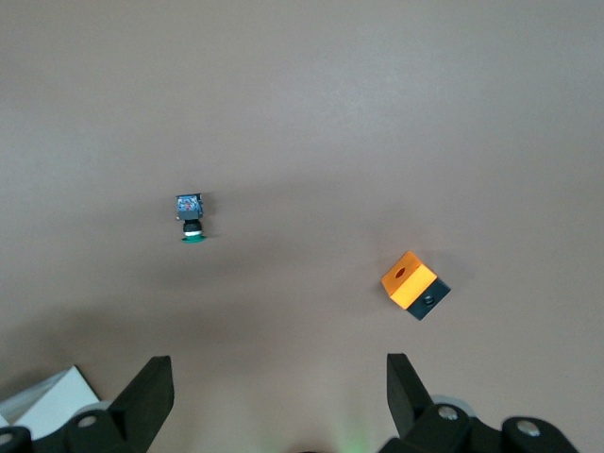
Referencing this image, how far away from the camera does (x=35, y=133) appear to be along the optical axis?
580 millimetres

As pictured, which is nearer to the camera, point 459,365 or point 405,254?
point 405,254

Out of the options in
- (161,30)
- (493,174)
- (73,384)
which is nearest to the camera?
(161,30)

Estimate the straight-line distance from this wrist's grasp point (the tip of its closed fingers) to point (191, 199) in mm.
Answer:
460

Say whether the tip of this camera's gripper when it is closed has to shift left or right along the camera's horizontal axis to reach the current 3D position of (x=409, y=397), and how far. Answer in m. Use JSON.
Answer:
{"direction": "right", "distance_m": 0.045}

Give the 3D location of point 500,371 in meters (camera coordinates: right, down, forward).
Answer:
(0.368, 0.269, 0.678)

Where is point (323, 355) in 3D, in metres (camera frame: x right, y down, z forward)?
(0.035, 0.235, 0.673)

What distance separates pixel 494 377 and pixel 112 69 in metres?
0.849

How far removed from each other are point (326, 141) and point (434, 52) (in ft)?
0.686

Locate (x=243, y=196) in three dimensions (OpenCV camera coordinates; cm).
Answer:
(-10.1, -5.2, 60.4)

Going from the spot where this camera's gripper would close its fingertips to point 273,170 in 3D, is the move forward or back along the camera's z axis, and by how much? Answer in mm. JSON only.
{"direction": "forward", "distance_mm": 429}

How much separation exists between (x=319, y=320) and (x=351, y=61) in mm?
433

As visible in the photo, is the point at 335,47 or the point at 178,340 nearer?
the point at 335,47

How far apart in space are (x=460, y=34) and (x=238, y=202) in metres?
0.427

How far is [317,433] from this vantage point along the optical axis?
0.716 m

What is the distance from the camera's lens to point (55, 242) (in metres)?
0.622

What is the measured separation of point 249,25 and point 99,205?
0.377 m

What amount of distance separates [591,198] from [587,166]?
55 millimetres

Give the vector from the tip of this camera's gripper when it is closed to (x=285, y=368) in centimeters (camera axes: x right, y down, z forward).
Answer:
(-2.4, 20.2, 51.6)

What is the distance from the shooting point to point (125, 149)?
0.587 meters

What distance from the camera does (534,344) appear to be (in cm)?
66.4

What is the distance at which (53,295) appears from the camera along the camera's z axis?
0.646m

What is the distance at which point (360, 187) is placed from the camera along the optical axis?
0.598m

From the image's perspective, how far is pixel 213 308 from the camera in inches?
25.61

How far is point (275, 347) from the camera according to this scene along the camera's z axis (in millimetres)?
669

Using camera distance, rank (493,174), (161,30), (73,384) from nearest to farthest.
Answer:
(161,30) < (493,174) < (73,384)

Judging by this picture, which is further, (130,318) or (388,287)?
(130,318)
